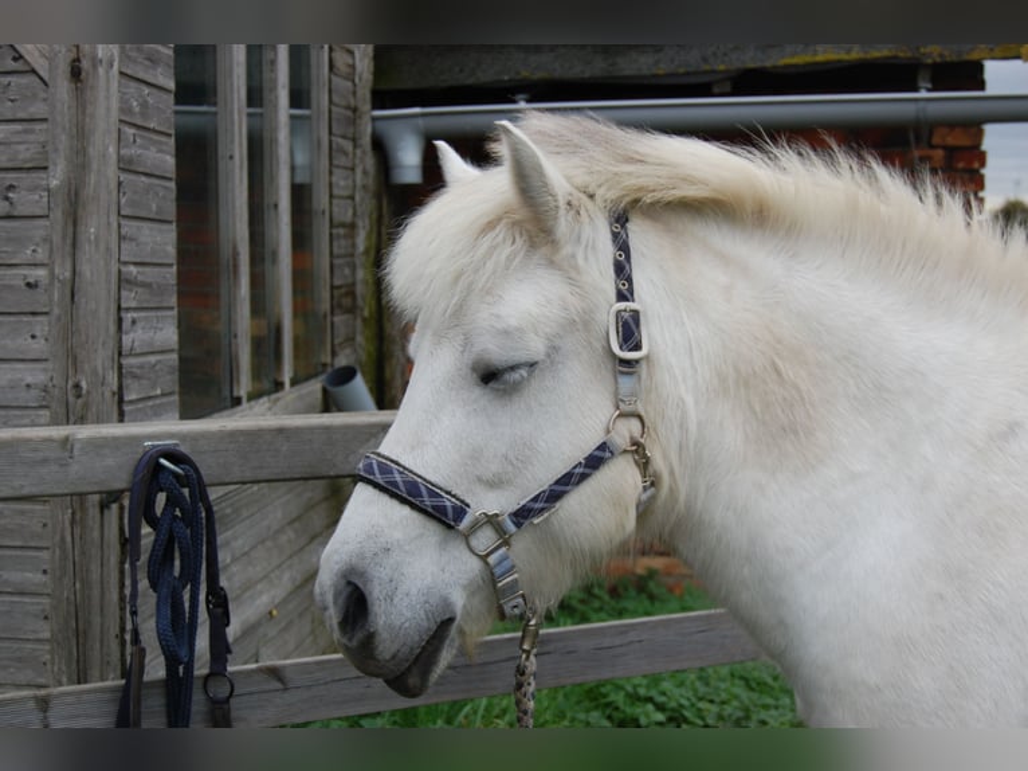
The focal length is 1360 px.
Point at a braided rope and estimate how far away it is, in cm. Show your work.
Pixel: (176, 583)
Endpoints: (179, 726), (181, 468)
Apparent size = √((181 − 179)² + (726 − 468)²) = 258 px
Actual size ≈ 42.6 cm
Distance from the camera = focal length × actual size ÷ apparent size = 1360 × 42.6 ÷ 258 = 224.6 cm
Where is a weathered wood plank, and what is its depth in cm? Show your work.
Pixel: (86, 351)
Endpoints: (81, 44), (86, 678)
Apparent size = √((86 − 81)² + (678 − 44)²) = 634 px
Actual size ≈ 137.7 cm
Distance from the camera = focal length × actual size ÷ apparent size = 1360 × 137.7 ÷ 634 = 295.4 cm
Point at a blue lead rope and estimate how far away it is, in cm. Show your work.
Pixel: (176, 587)
Endpoints: (165, 445), (184, 727)
Apparent size = √((184 − 165)² + (727 − 445)²) = 283 px
Actual size ≈ 46.8 cm
Distance from the camera = focal length × actual size ÷ apparent size = 1360 × 46.8 ÷ 283 = 224.9 cm
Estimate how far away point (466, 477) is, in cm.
200.7
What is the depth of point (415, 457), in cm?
201.0
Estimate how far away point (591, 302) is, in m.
2.021
